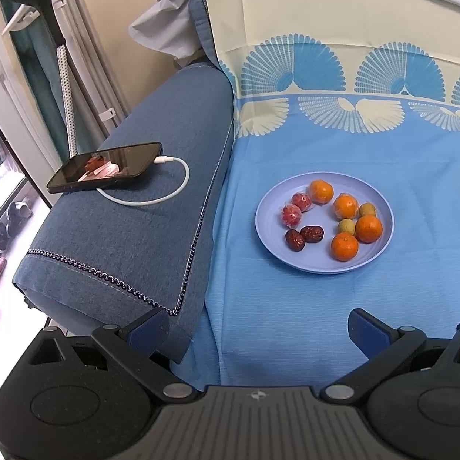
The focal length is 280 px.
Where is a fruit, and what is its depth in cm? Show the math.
Pixel: (344, 246)
Edge pixels: (330, 247), (358, 247)
Span in pixels = 358 - 330 = 28 px
Actual span ~ 3.7 cm
Depth = focal length * actual span / span in pixels = 280 * 3.7 / 28 = 37.0 cm
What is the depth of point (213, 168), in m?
0.46
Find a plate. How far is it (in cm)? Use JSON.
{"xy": [305, 261], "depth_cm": 36.2}
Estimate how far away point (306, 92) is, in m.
0.62
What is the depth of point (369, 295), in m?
0.32
